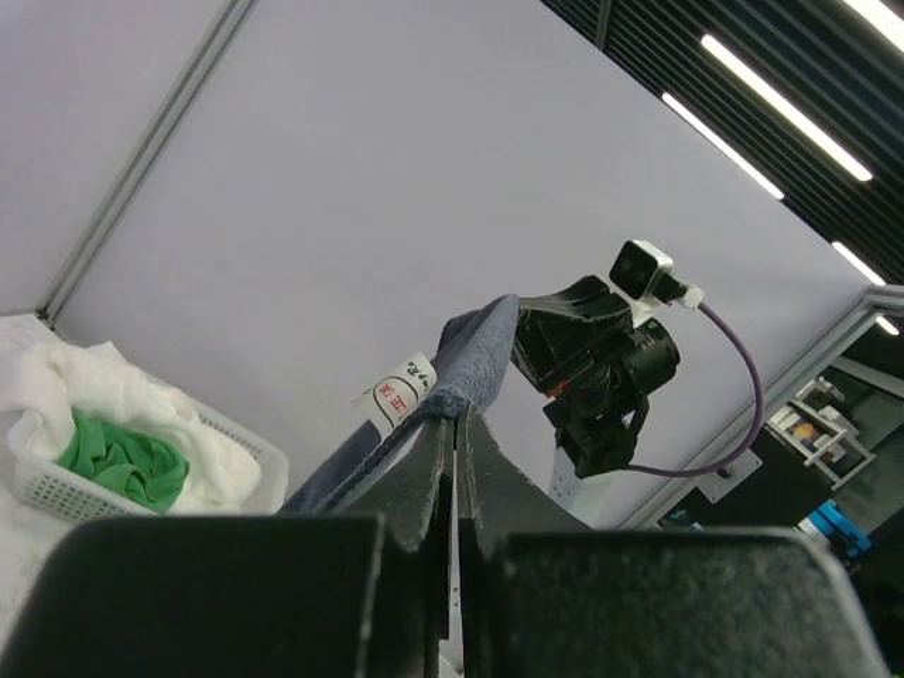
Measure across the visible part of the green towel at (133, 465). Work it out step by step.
True size ~ 15.1 cm
Endpoints: (71, 441), (182, 485)
Size in pixels = sqrt((182 - 71)**2 + (485 - 441)**2) = 119 px
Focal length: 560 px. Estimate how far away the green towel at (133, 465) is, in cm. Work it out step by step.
Depth = focal length * true size / size in pixels = 560 * 15.1 / 119 = 71.1 cm
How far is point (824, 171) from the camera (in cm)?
317.0
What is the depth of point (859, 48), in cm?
228.6
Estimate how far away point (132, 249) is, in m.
0.983
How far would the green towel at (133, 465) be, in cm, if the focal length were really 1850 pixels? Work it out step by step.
Depth = focal length * true size / size in pixels = 1850 * 15.1 / 119 = 234.7 cm
